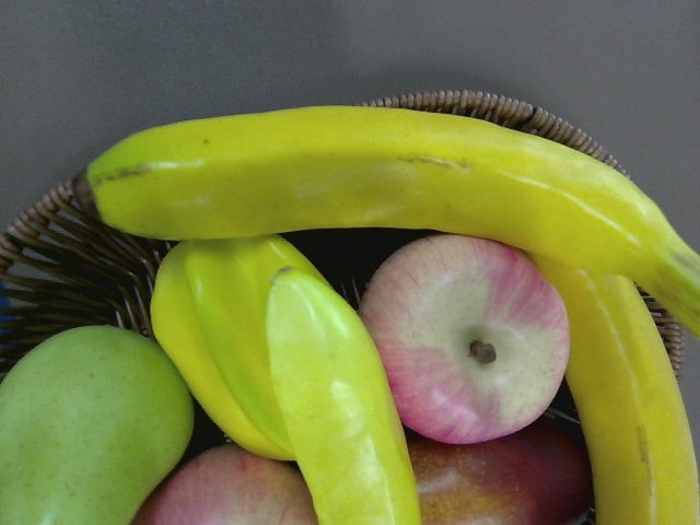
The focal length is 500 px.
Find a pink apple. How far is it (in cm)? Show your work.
Location: (466, 339)
Edge pixels: (434, 236), (510, 433)
Size in pixels = √((510 − 434)² + (433 − 236)²) = 211 px
True size ≈ 7.7 cm
Depth = focal length × true size / size in pixels = 500 × 7.7 / 211 = 18.2 cm
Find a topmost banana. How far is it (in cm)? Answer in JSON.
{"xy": [383, 181], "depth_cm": 16.4}
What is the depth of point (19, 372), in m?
0.172
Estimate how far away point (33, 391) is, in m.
0.165
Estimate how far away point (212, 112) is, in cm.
22.7
